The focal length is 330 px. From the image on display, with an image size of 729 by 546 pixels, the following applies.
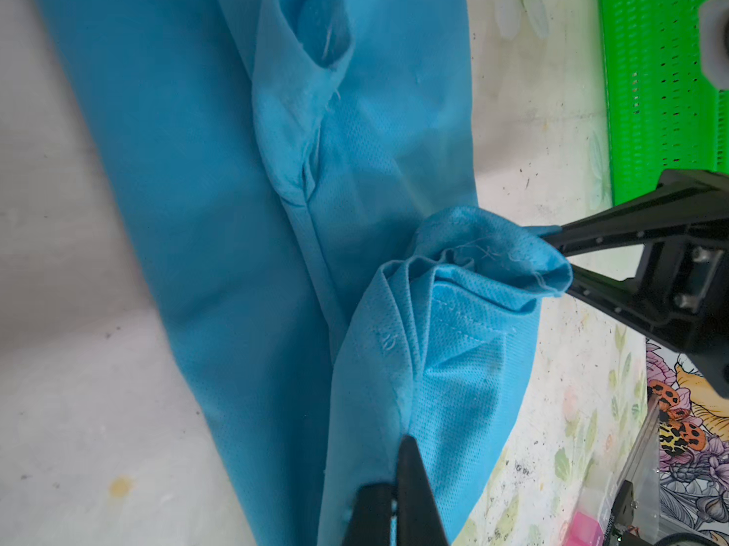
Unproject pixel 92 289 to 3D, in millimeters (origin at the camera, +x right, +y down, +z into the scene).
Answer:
(-85, 5, 113)

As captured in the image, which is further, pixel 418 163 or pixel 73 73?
pixel 418 163

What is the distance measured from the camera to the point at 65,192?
4.25 inches

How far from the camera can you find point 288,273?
0.137 meters

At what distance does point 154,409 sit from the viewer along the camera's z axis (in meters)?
0.125

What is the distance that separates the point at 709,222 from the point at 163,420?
221mm

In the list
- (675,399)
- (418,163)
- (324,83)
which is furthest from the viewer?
(675,399)

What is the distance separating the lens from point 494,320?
121mm

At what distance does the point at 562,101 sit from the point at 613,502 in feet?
1.714

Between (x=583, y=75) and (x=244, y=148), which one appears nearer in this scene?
(x=244, y=148)

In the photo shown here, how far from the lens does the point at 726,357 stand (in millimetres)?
121

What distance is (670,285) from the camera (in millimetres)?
137

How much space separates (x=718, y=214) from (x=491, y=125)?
152mm

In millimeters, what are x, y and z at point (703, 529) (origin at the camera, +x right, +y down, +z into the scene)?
(687, 487, 613)

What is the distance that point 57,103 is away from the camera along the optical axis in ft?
0.346

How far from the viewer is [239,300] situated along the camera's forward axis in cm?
13.0

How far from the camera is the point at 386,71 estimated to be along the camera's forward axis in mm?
149

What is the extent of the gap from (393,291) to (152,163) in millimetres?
86

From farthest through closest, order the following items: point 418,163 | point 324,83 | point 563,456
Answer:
point 563,456 > point 418,163 > point 324,83

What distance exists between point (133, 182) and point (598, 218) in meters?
0.186

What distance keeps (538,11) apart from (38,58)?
33.3cm

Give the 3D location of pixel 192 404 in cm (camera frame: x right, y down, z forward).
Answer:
(-6.3, 4.6, 13.2)

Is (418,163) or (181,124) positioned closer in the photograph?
(181,124)
